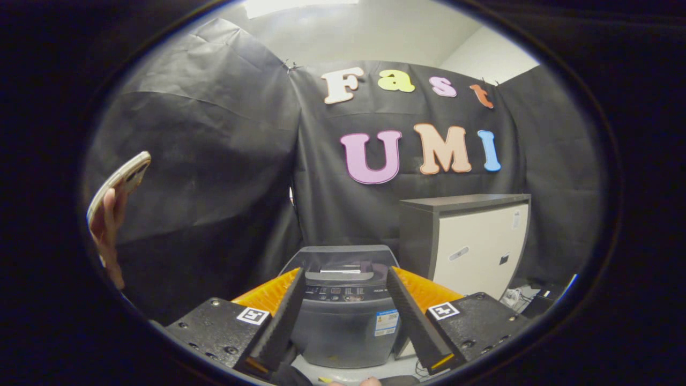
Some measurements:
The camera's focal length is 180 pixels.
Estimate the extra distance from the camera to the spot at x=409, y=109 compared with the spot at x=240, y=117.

approximately 11.8in

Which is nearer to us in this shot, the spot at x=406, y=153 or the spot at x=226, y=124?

the spot at x=226, y=124

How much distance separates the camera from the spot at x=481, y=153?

approximately 25.3in

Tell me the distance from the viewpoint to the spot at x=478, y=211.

approximately 12.1in

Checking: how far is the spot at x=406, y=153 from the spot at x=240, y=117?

approximately 24.8in

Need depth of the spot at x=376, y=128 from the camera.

approximately 27.1in

